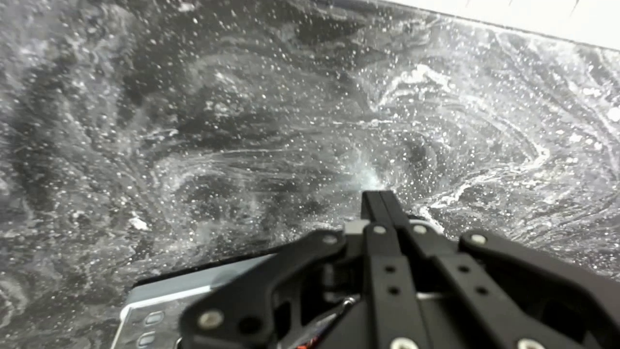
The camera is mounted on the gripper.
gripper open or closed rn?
Looks closed

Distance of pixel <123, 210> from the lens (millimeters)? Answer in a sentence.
The distance between the lens and pixel <123, 210> is 257 mm.

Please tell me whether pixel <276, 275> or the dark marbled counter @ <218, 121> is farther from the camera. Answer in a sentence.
Ranking pixel <276, 275> and the dark marbled counter @ <218, 121> by depth, the farther comes out as the dark marbled counter @ <218, 121>.

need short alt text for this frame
Black gripper over dark marbled counter

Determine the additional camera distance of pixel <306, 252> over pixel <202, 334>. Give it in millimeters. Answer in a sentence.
From the camera, pixel <306, 252> is more distant than pixel <202, 334> by 31 mm.

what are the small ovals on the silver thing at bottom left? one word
Buttons

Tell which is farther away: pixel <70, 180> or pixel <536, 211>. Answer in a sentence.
Of pixel <70, 180> and pixel <536, 211>, the more distant from the viewpoint is pixel <536, 211>.

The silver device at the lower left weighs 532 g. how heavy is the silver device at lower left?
It weighs 532 g.

